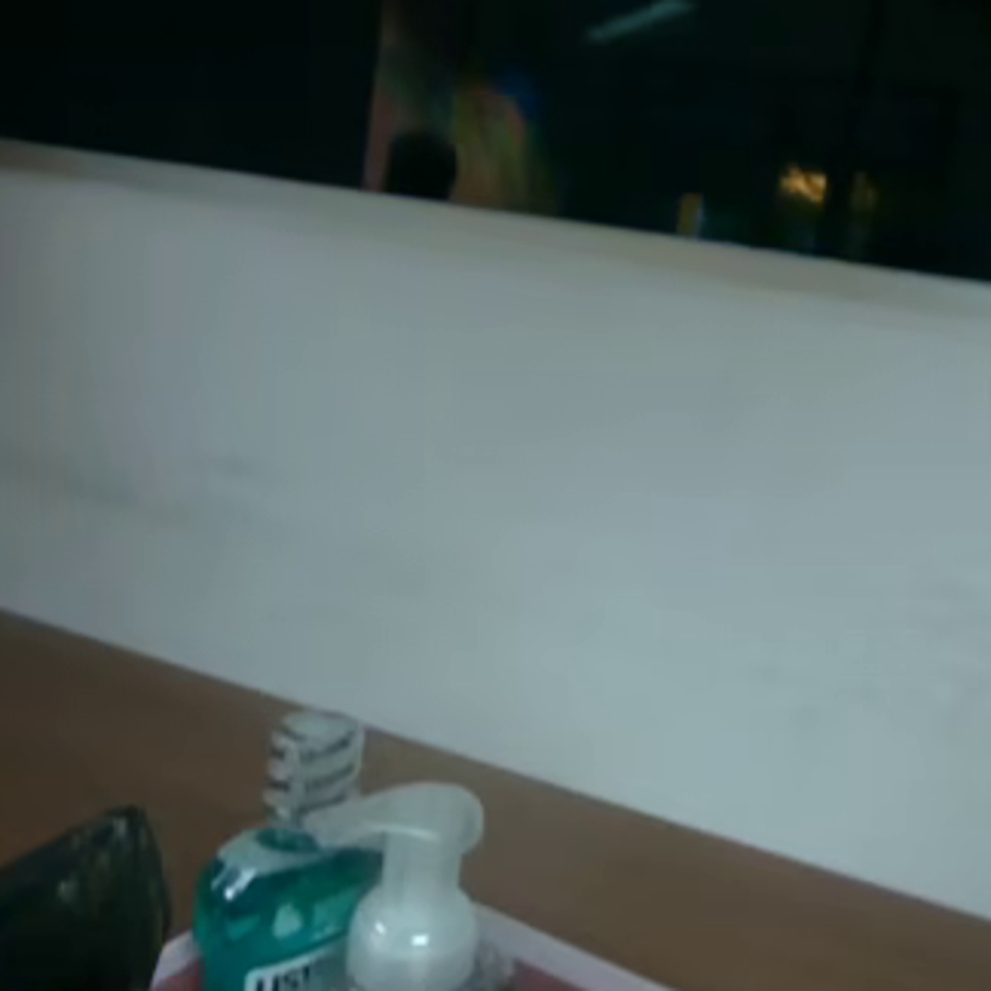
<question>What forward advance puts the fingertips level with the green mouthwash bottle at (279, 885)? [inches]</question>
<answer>7.1</answer>
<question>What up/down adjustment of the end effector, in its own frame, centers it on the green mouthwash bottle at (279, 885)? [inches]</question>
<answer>down 7.6</answer>
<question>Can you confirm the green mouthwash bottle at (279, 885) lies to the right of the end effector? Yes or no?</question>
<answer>no</answer>
